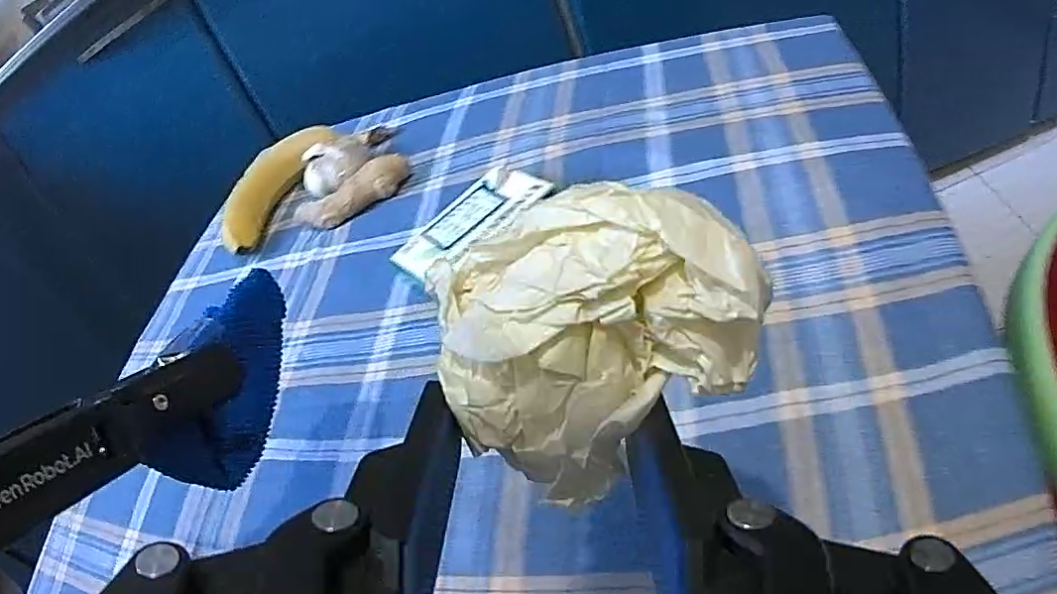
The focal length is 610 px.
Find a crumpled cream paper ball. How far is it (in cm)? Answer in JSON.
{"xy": [601, 312], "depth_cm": 9.5}
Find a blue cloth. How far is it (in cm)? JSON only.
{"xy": [249, 372], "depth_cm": 19.2}
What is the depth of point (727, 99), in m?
0.378
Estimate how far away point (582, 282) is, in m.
0.098
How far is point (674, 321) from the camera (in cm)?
9.4
